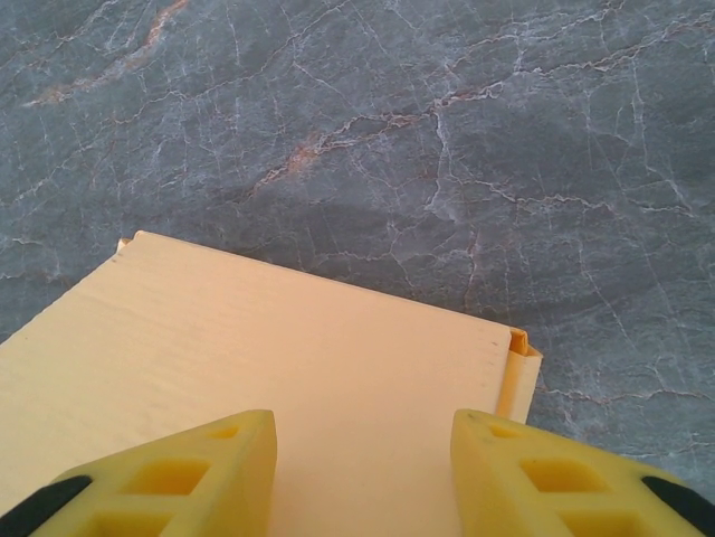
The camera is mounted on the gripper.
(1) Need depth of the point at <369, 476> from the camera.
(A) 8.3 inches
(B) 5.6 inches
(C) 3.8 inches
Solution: C
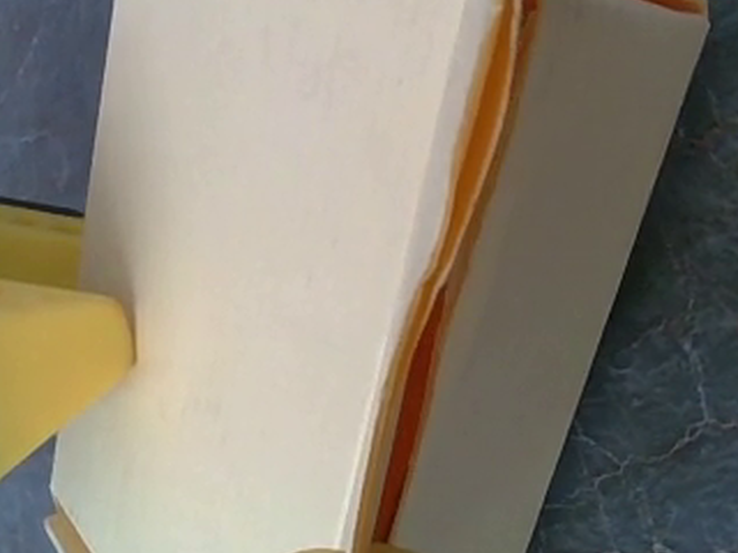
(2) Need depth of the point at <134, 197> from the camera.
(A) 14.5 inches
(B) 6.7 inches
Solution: B
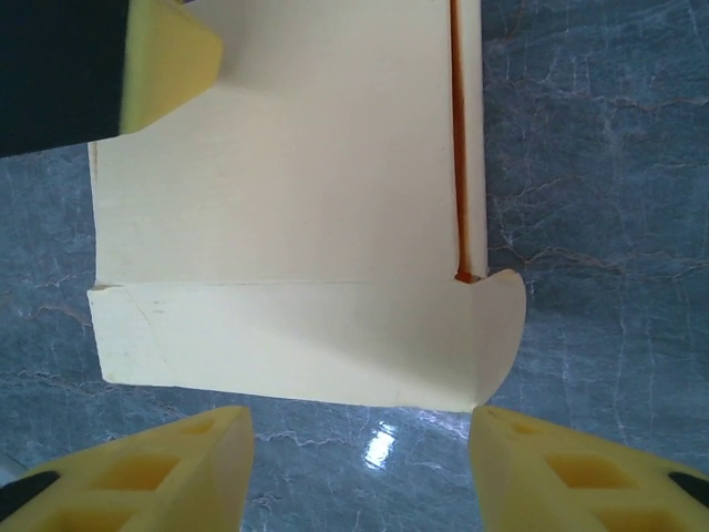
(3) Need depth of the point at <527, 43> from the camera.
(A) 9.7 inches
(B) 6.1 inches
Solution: B
